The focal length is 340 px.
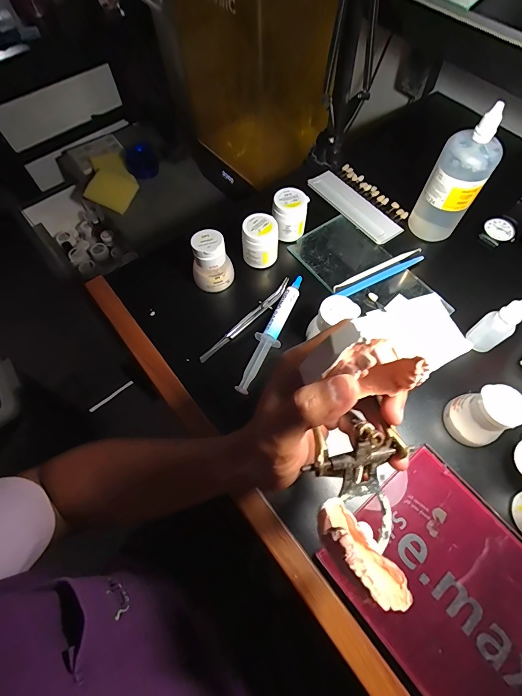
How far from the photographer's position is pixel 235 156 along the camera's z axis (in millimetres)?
697

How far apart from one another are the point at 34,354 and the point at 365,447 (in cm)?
194.5

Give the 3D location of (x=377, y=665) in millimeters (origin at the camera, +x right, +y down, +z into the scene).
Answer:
(92, 250, 268)

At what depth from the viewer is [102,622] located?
0.259 m

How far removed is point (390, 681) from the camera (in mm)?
264

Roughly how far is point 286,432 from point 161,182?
2.625ft

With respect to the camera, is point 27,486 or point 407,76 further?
point 407,76

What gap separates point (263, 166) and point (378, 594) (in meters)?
0.774

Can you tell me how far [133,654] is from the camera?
0.878 ft

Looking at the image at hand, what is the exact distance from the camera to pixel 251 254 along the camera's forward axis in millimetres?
411

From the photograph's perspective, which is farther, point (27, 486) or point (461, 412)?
point (461, 412)

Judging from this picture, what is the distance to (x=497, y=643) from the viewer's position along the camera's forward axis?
0.872 feet

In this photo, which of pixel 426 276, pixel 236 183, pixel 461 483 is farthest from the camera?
pixel 236 183

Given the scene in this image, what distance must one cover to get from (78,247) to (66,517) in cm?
79.0

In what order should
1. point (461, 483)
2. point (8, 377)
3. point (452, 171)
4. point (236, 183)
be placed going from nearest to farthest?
point (461, 483)
point (452, 171)
point (236, 183)
point (8, 377)

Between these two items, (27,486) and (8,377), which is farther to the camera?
(8,377)

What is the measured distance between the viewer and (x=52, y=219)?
0.897m

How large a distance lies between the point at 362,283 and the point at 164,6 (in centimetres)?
64.3

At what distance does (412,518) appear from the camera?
30.8cm

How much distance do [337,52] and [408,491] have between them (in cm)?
47.8

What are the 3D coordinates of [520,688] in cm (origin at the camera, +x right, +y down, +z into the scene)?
(19.7, 25.7, 25.6)

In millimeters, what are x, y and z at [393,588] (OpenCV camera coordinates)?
(76, 138, 195)

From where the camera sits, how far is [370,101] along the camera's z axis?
64.1 cm
